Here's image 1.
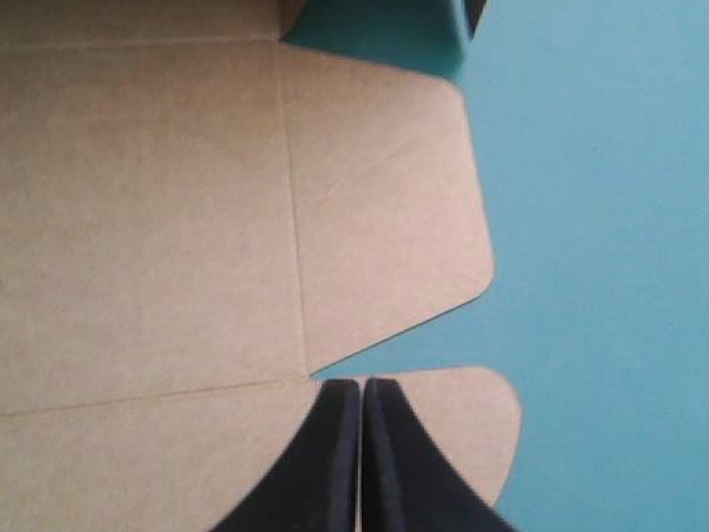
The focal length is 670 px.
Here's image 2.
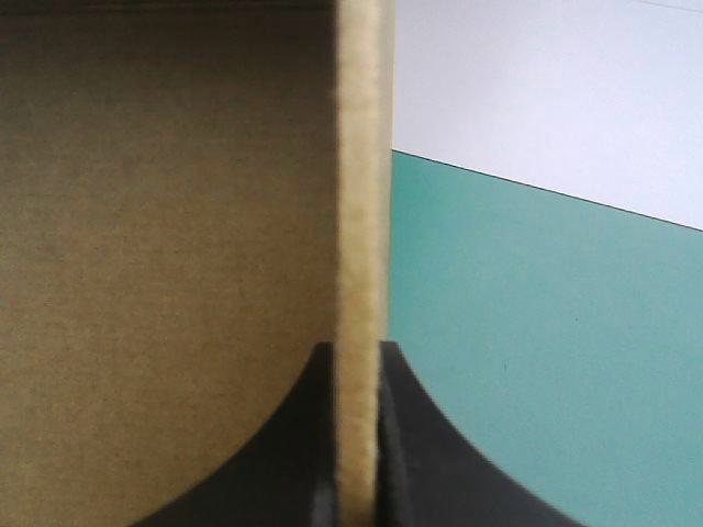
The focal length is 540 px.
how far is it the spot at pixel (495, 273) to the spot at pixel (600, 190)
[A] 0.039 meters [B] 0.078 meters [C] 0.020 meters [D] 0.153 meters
[D] 0.153 meters
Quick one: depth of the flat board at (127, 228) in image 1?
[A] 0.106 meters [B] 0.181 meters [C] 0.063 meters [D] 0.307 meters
[D] 0.307 meters
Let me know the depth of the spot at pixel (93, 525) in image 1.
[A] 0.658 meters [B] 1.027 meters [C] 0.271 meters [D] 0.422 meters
[C] 0.271 meters
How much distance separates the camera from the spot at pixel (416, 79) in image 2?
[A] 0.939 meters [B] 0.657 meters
[B] 0.657 meters
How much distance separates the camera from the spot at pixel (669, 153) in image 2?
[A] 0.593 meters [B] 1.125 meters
[A] 0.593 meters
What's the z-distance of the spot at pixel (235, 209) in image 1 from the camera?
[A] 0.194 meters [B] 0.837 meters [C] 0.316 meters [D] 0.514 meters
[C] 0.316 meters
